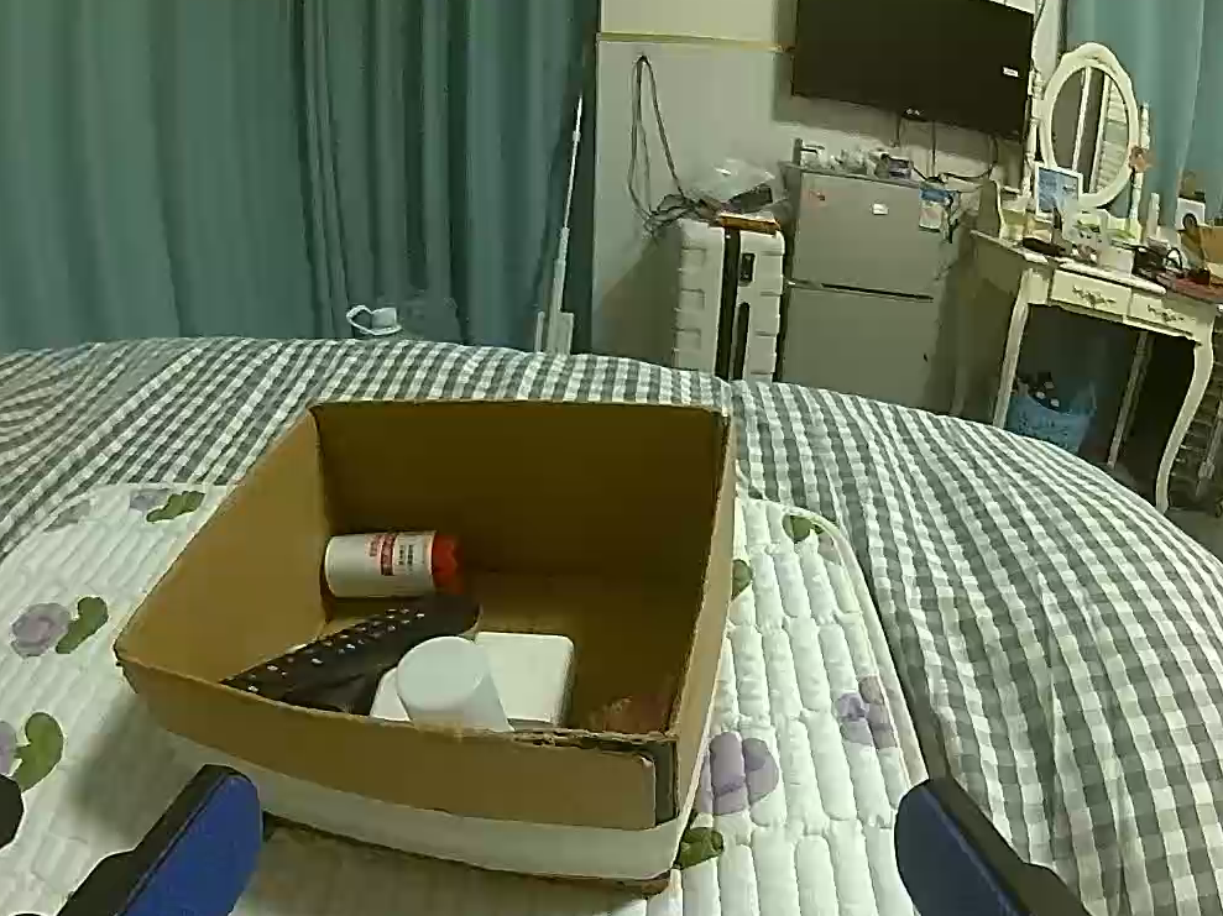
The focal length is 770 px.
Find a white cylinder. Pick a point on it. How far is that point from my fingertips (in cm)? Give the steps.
Where the fingertips would meet: pixel (586, 766), depth ≈ 12.9 cm
White cylinder: pixel (448, 682), depth ≈ 25.0 cm
Forward = object depth - fingertip depth = 25.0 - 12.9 = 12.1 cm
Right of the fingertips ≈ -4.5 cm
Down from the fingertips ≈ 0.6 cm
Total distance = √(forward² + right² + down²) = √(12.1² + (-4.5)² + 0.6²) = 12.9 cm
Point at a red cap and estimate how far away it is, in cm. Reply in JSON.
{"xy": [447, 564], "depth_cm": 40.3}
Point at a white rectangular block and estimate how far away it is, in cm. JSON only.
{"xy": [532, 670], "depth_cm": 34.7}
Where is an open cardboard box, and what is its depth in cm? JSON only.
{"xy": [458, 776], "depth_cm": 24.0}
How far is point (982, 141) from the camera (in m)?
1.859
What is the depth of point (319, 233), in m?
2.215
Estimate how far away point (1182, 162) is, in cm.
167.6
